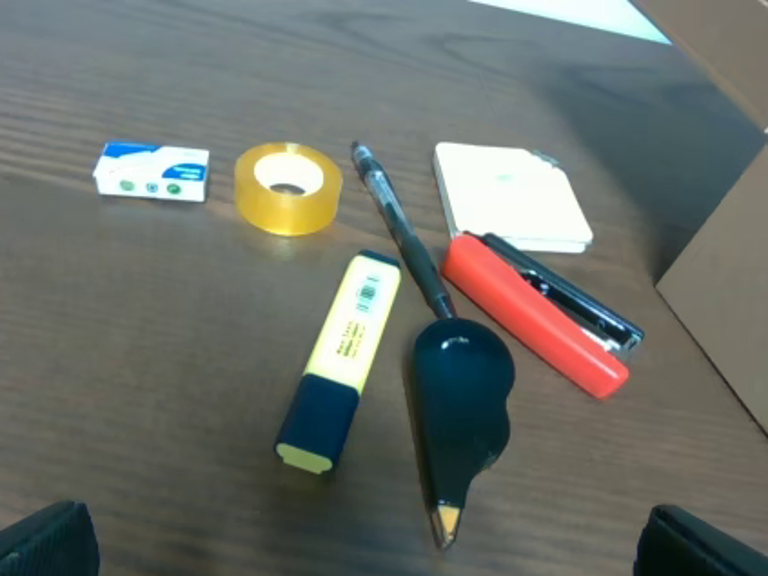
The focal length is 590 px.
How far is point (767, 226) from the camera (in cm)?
25.8
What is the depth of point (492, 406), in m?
0.242
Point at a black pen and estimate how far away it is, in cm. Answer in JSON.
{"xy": [416, 257], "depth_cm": 29.8}
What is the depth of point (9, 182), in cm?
29.1
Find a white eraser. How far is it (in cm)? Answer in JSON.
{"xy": [142, 169], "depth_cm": 29.3}
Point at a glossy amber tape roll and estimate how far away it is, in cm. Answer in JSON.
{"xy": [287, 175], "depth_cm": 31.1}
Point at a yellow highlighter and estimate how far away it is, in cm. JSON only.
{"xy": [311, 438], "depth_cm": 21.6}
